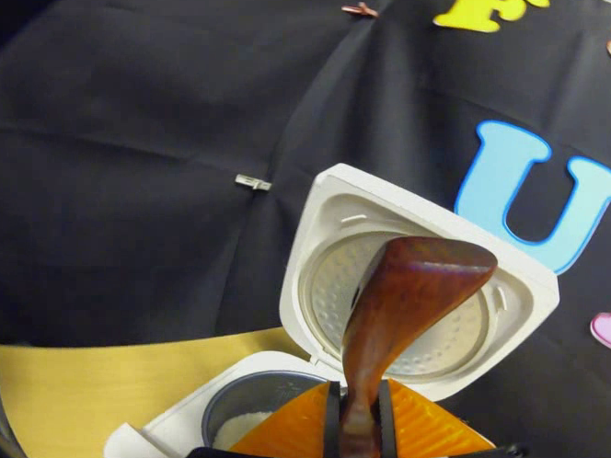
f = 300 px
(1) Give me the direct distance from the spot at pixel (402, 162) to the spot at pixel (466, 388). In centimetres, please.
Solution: 62.3 cm.
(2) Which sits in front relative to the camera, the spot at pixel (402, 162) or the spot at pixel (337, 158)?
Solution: The spot at pixel (402, 162).
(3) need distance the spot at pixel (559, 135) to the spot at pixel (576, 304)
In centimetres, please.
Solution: 40.6 cm.
